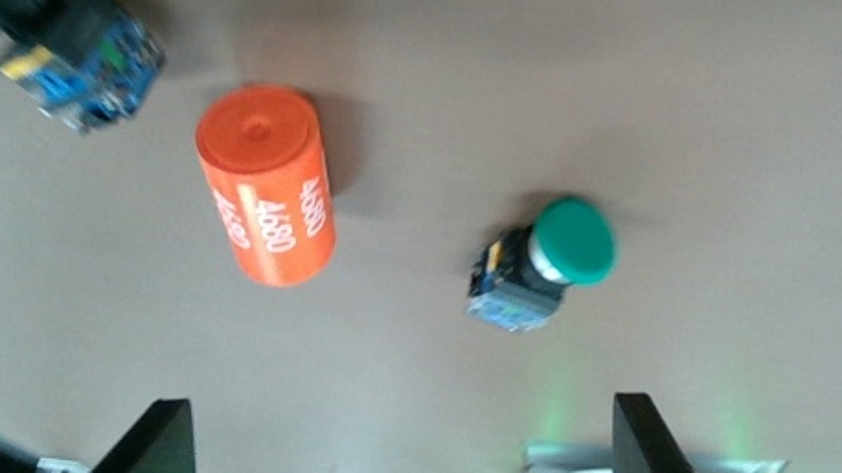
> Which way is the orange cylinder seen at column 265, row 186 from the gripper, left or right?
Left
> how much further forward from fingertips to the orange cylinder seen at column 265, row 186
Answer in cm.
9.7 centimeters
